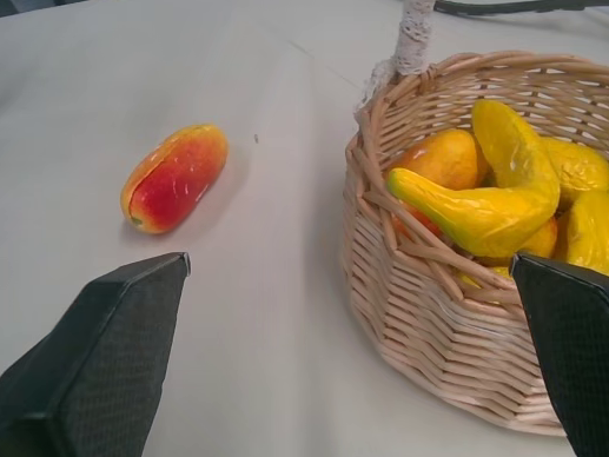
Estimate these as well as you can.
Guess how far the curved banana at (483, 211) is from the lens. 0.209m from the camera.
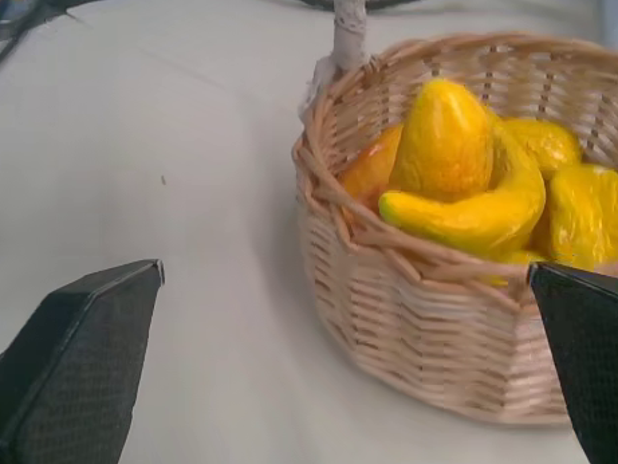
Guess how far the banana at (476, 215) is from the lens. 0.227m from the camera.
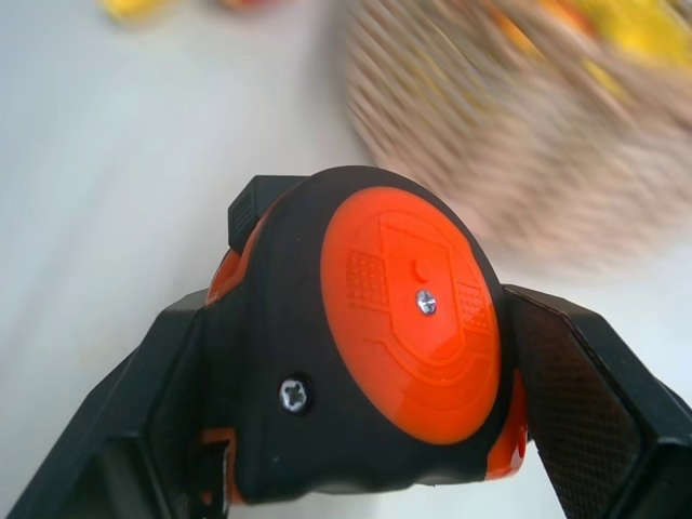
Guess how far the round orange-and-black tape measure at (373, 350) is from the lens. 0.074m from the camera.
